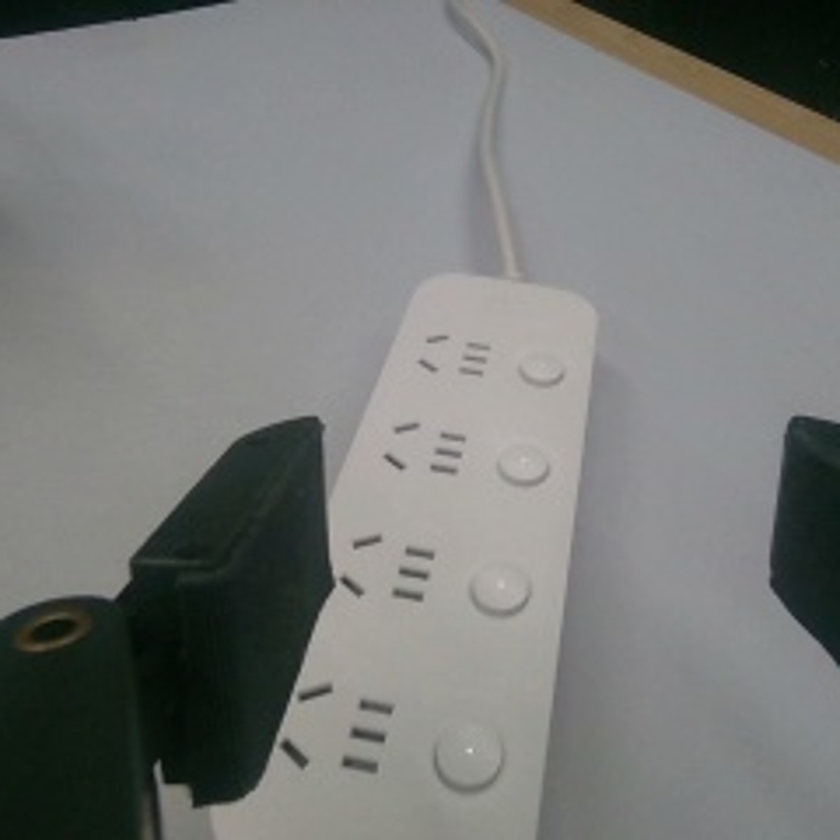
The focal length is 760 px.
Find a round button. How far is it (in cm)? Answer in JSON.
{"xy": [467, 750], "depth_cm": 16.2}
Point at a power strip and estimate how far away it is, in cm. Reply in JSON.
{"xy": [411, 761], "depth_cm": 16.1}
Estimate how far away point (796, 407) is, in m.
0.29
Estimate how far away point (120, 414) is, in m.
0.26
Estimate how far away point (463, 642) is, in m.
0.18
